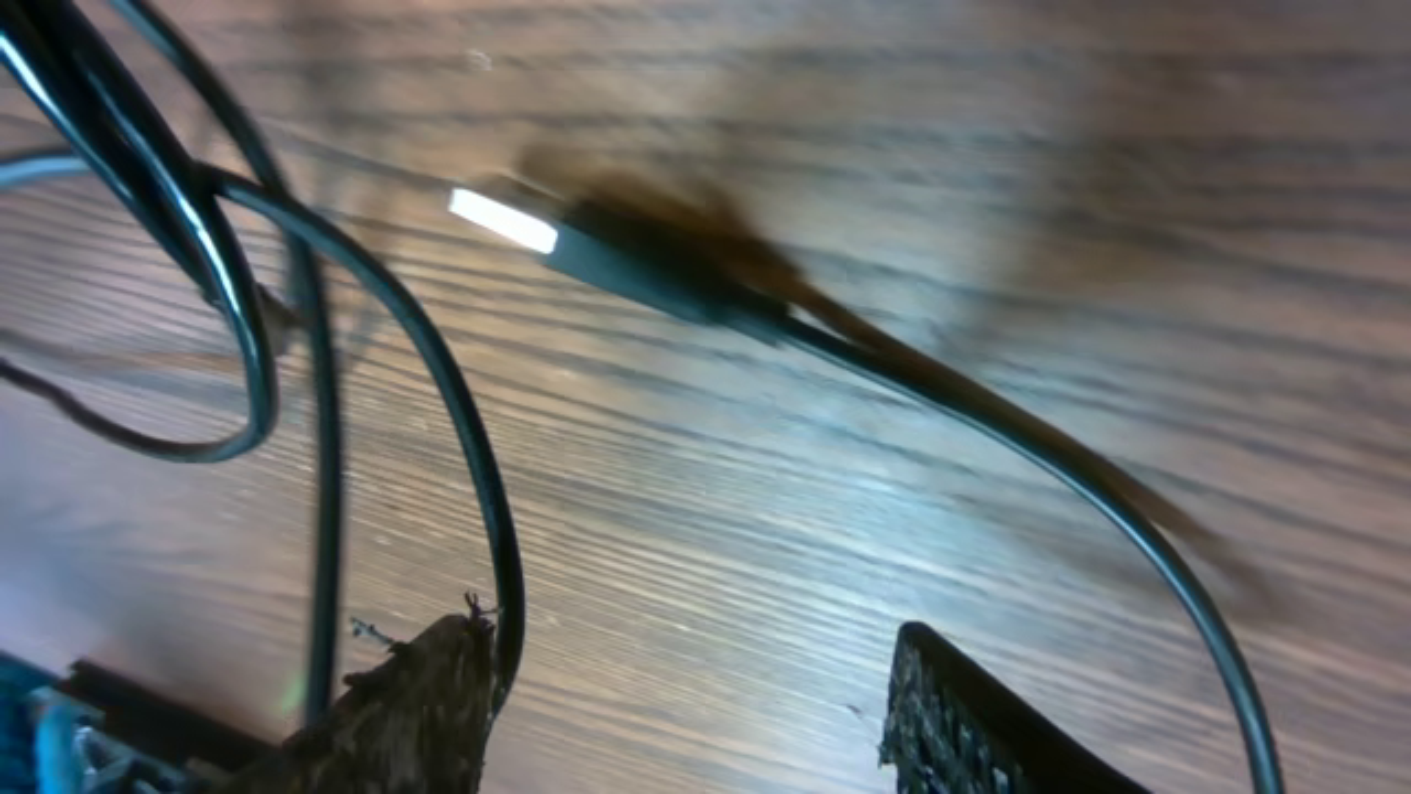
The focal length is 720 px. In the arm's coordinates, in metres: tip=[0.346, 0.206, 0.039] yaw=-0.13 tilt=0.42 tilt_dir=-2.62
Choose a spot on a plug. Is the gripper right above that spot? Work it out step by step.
Plug: at (605, 243)
Where the gripper would land: (783, 442)
Offset right in the image: about -0.031 m
Offset up in the image: about 0.034 m
Image right, in the arm's axes = (cos(yaw), sin(yaw)) = (cos(-0.13), sin(-0.13)) = (0.992, -0.130)
Image up, in the arm's axes = (-sin(yaw), cos(yaw)) = (0.130, 0.992)
Move = offset right * image right + offset up * image up = -0.031 * (0.992, -0.130) + 0.034 * (0.130, 0.992) = (-0.026, 0.038) m
Target = tip + move = (0.346, 0.206) + (-0.026, 0.038) = (0.320, 0.244) m
Distance to move = sqrt((-0.026)^2 + 0.038^2) = 0.046 m
Lined up (within 0.02 m)? 0.046 >= 0.02, so no
